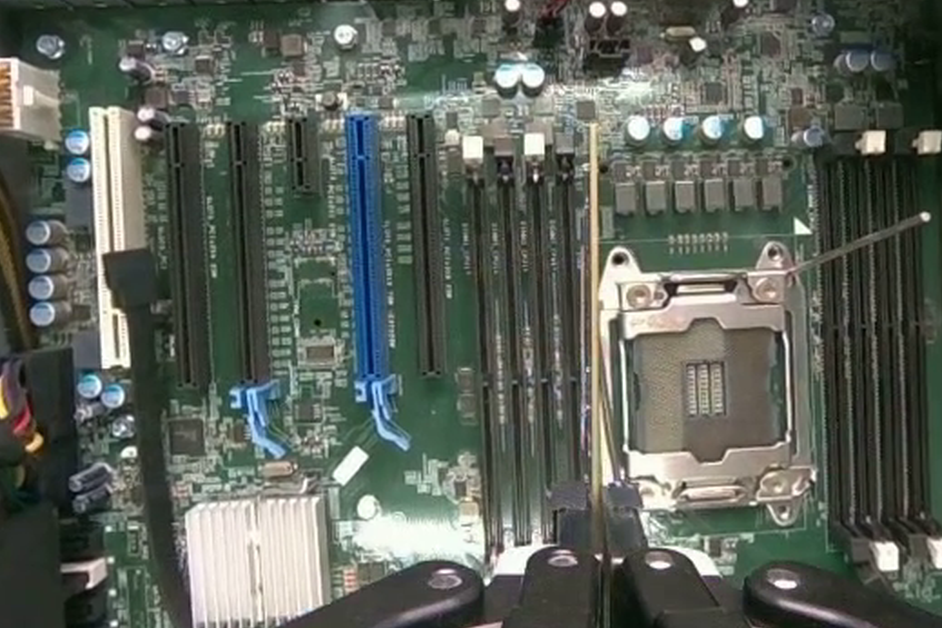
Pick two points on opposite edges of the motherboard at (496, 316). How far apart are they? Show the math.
Actual span: about 30.8 cm
Edge pixels: (75, 353), (941, 278)
Apparent span = sqrt((941 - 75)^2 + (353 - 278)^2) = 869 px
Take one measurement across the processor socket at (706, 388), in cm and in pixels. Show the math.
Actual span: about 8.3 cm
Edge pixels: (701, 270), (712, 506)
Apparent span = sqrt((712 - 701)^2 + (506 - 270)^2) = 236 px
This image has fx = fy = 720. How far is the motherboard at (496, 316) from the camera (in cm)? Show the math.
Distance = focal length * actual span / apparent span = 720 * 30.8 / 869 = 25.5 cm
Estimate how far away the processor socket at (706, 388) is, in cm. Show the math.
Distance = focal length * actual span / apparent span = 720 * 8.3 / 236 = 25.3 cm
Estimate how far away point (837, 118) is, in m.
0.26
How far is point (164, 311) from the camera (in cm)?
24.2
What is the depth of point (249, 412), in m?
0.23
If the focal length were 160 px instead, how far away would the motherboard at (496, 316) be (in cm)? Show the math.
Distance = focal length * actual span / apparent span = 160 * 30.8 / 869 = 5.7 cm
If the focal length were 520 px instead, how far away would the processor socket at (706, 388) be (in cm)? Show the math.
Distance = focal length * actual span / apparent span = 520 * 8.3 / 236 = 18.3 cm
